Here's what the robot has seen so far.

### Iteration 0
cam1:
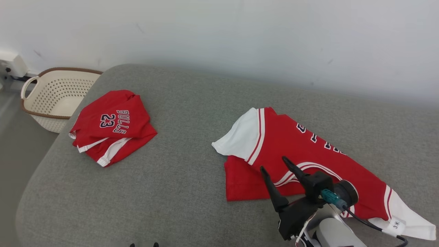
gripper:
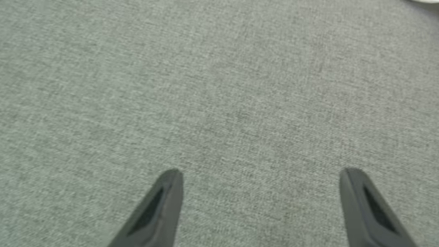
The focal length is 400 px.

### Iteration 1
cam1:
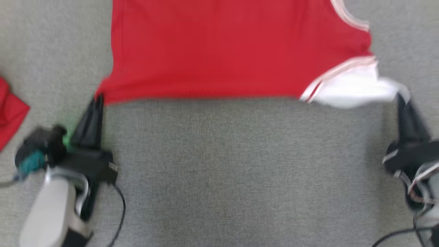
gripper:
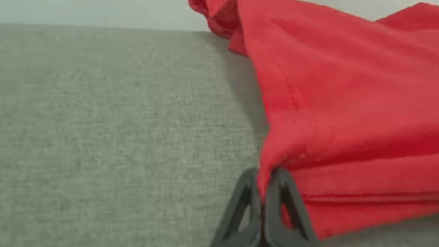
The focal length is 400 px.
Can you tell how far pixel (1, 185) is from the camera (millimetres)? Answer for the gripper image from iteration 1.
125
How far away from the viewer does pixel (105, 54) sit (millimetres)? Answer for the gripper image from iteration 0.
195
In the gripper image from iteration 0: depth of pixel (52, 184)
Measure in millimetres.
155
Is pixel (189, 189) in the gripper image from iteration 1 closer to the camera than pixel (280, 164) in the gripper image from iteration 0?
Yep.
